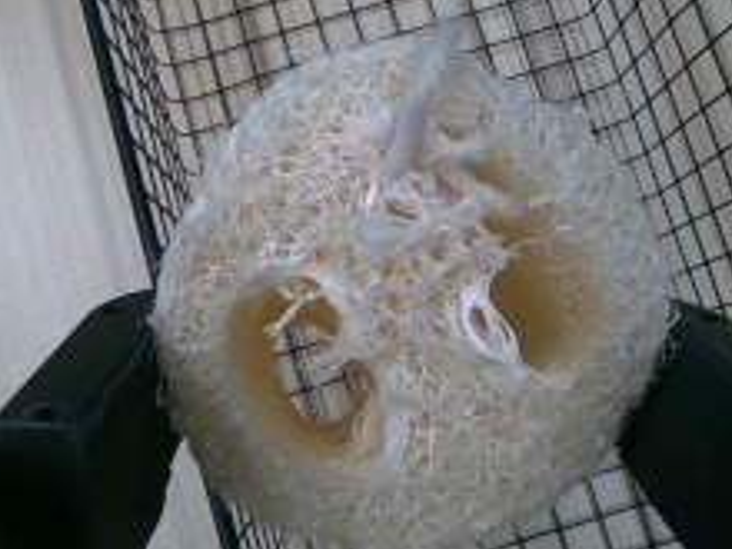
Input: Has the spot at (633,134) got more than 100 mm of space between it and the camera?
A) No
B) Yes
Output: B
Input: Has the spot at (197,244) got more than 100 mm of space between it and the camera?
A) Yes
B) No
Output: B
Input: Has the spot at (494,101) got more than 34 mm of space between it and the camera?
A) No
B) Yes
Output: B
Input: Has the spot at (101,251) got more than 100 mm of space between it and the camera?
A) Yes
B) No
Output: A
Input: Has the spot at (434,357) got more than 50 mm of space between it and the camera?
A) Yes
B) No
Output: A
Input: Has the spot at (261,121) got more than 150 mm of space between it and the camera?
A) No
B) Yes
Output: A
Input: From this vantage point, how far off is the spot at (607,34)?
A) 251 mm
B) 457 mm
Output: A
